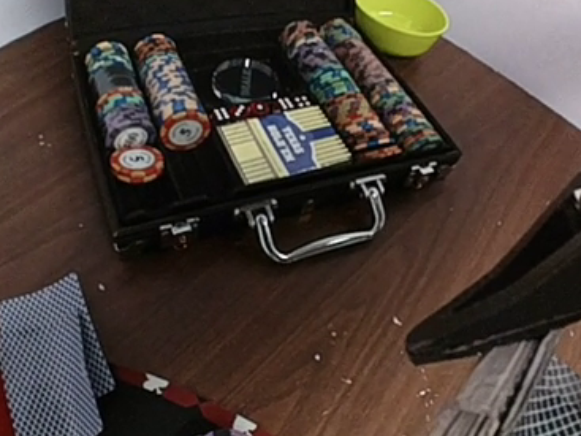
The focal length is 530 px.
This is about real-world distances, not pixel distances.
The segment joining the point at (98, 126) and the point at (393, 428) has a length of 303 mm.
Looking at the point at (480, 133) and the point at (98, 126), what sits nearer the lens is the point at (98, 126).
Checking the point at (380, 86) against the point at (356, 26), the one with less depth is the point at (380, 86).
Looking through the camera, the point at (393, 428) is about 319 mm away.
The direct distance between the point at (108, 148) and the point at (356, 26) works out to 298 mm.
